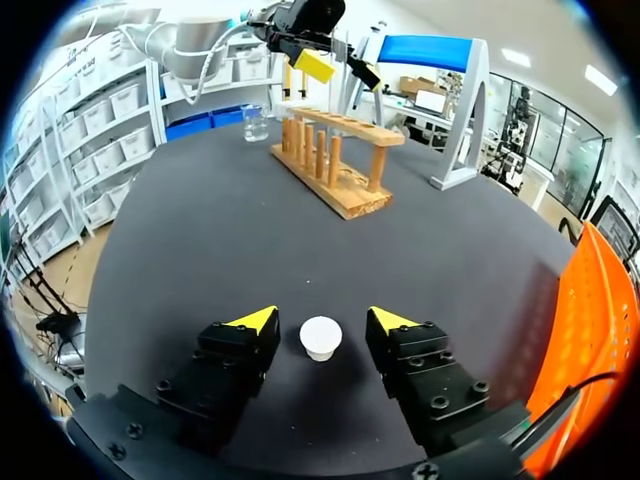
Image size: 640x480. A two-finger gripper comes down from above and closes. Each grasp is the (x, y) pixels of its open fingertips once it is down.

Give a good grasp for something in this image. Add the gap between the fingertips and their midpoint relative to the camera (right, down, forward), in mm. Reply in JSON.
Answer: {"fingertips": [[285, 343], [355, 346]], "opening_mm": 42, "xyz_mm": [-2, 67, 112]}

